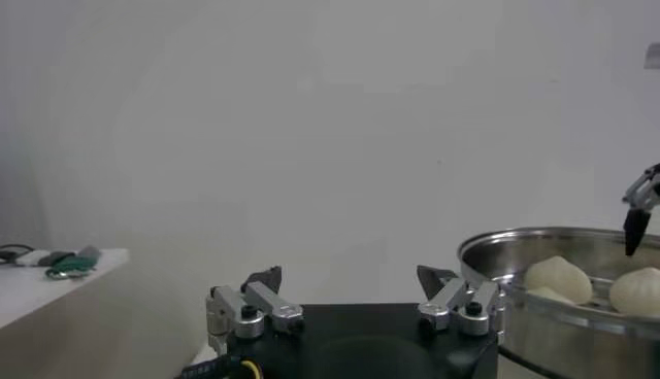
Prompt: I'd like the distance from the camera to point 199,236.
Response: About 27.4 in.

Prompt: I need the actual distance from point 581,184 to point 140,209, not the on-screen one.
Response: Close to 34.7 in.

Prompt: what's the real distance point 90,146 to point 137,303
Response: Somewhere around 13.4 in.

Prompt: In this picture, how far from the camera is point 90,146?
Response: Approximately 26.8 in.

